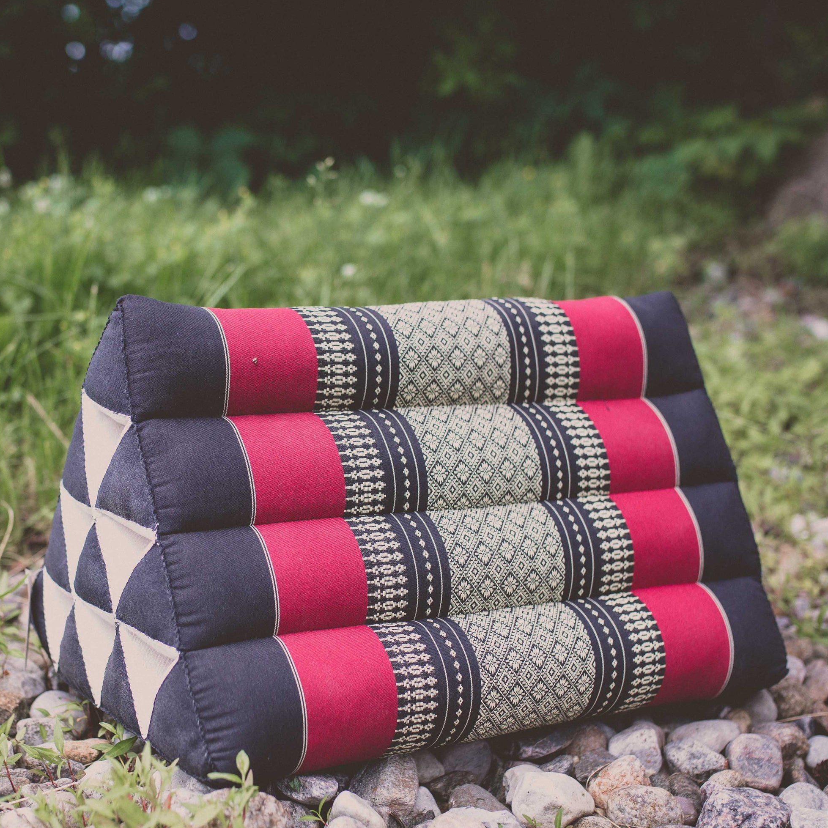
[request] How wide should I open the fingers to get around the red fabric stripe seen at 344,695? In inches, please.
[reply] 2.5 inches
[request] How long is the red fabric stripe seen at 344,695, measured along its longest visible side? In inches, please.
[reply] 3.7 inches
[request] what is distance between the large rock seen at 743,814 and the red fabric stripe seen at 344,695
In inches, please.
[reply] 11.8 inches
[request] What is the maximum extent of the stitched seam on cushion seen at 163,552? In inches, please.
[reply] 13.2 inches
